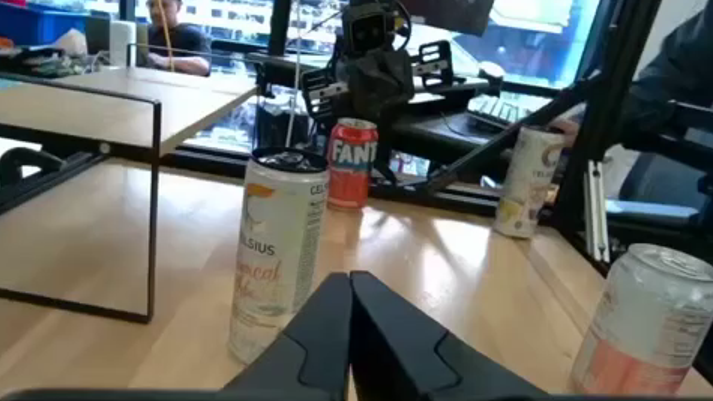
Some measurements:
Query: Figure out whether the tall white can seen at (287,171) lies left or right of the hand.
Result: Left.
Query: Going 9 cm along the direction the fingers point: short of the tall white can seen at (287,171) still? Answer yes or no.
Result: Yes.
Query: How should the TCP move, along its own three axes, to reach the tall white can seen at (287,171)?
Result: Left 1.9 cm; down 2.8 cm; forward 19.7 cm.
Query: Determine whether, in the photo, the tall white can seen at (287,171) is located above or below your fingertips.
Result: Above.
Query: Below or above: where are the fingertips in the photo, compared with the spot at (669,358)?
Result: Above.
